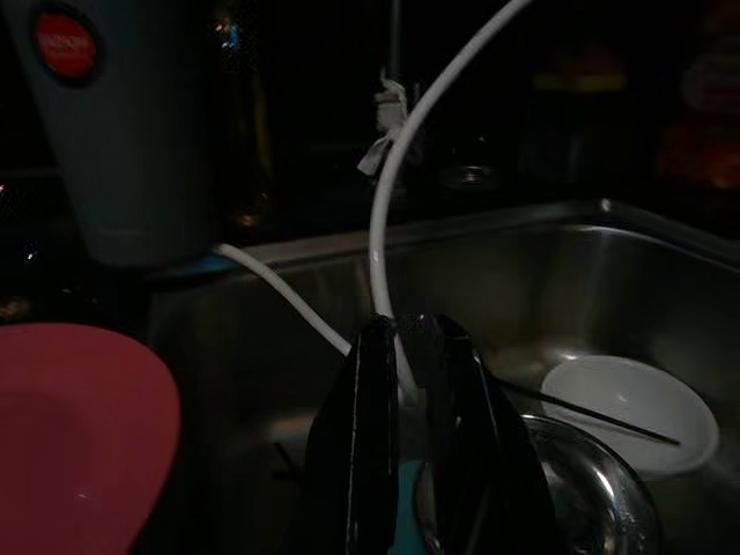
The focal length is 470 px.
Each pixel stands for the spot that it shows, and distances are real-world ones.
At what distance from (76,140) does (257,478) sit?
0.311 m

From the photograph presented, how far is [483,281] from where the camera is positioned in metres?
0.506

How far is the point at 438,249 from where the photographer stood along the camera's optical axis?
18.77 inches

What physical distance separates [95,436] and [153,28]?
9.76 inches

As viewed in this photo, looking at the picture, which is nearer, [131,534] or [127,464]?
[131,534]

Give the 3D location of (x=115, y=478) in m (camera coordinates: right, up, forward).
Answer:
(-0.098, -0.077, 0.176)

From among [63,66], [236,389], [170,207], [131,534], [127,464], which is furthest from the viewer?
[236,389]

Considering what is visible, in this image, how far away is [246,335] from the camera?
0.420m

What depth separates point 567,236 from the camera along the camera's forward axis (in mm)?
525

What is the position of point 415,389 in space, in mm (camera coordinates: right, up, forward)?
(8, -23, 94)

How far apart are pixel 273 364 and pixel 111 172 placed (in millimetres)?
212

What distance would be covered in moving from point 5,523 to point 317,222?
0.329 meters

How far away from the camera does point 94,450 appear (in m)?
0.193

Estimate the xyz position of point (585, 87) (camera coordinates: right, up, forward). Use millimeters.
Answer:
(226, 203, 511)

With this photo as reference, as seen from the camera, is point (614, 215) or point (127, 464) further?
point (614, 215)

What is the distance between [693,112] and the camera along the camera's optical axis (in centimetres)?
51.1

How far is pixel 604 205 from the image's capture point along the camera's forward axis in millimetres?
562

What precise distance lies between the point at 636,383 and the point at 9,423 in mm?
532

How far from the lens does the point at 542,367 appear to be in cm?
54.7

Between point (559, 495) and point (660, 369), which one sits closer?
point (559, 495)

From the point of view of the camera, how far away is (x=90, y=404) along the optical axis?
8.48 inches

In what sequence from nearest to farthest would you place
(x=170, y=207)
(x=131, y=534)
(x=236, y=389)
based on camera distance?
(x=131, y=534) → (x=170, y=207) → (x=236, y=389)

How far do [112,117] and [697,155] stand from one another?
0.571 m
